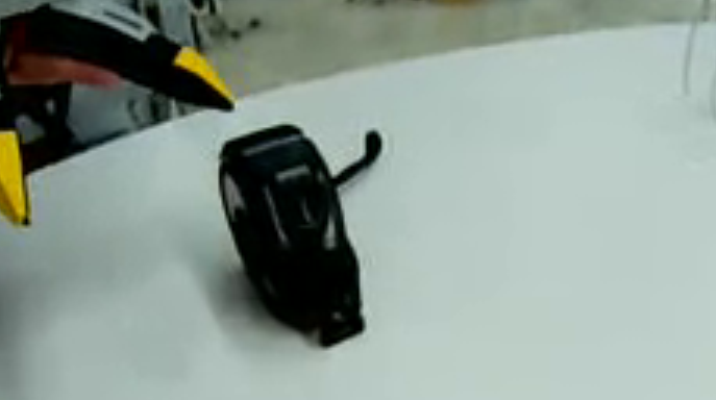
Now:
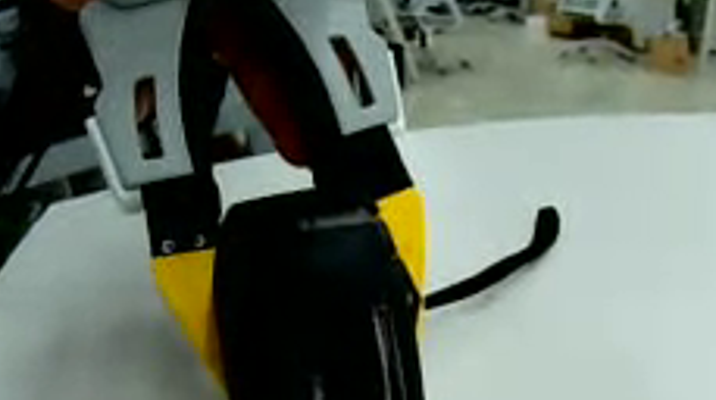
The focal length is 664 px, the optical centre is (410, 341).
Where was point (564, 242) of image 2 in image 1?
[383, 158]
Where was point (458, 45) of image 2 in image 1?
[246, 5]
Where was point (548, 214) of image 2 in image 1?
[372, 135]
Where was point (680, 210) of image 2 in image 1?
[460, 121]
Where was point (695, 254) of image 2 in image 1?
[472, 146]
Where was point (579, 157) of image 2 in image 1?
[385, 96]
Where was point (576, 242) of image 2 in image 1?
[393, 151]
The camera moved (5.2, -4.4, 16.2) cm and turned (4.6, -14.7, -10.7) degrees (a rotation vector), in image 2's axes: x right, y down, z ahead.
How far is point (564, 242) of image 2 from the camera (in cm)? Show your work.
Same point in image 1: (383, 158)
Lens distortion: small
With the camera's turn undone = (383, 158) rotated by (-4.6, 14.7, 10.7) degrees = (584, 224)
Shift in x = 584 − 564 = 20 px
Pixels from centre = 584 − 410 = 174 px
Depth = (focal length × move right − pixels from centre × move ahead) / shift = (664 × 5.2 − 174 × 16.2) / 20 = (3452.8 − 2818.8) / 20 = 634 / 20 = 31.7 cm
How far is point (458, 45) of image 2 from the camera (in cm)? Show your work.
Same point in image 1: (246, 5)
Lens distortion: too large to triangulate
Estimated depth ≈ 415.5 cm
